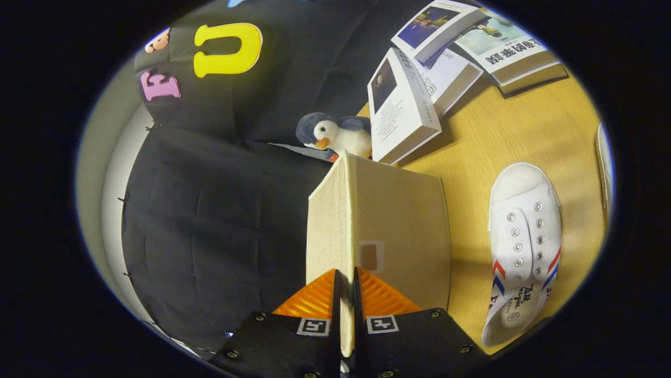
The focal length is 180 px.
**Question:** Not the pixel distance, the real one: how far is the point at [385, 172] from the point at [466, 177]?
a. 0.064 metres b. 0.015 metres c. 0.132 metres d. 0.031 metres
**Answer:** c

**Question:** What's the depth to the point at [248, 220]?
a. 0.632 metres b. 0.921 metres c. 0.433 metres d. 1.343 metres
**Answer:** b

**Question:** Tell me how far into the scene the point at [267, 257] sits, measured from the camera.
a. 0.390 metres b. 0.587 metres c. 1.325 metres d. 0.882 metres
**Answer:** d

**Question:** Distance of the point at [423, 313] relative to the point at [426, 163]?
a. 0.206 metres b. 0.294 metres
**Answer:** b

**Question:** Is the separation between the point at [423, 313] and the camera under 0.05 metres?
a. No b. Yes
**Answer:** a

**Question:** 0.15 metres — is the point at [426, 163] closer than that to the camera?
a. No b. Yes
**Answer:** a

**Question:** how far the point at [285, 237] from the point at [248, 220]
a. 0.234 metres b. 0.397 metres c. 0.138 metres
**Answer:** a

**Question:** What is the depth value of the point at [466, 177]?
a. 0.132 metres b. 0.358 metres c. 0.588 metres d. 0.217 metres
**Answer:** d

